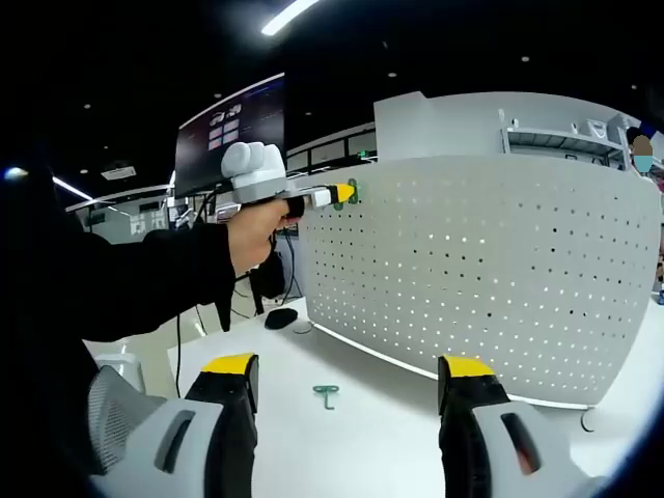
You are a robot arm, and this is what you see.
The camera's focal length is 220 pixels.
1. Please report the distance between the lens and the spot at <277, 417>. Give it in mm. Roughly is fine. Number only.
264
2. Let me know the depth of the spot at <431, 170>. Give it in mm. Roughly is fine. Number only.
277
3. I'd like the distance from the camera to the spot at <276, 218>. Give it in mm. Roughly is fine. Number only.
251
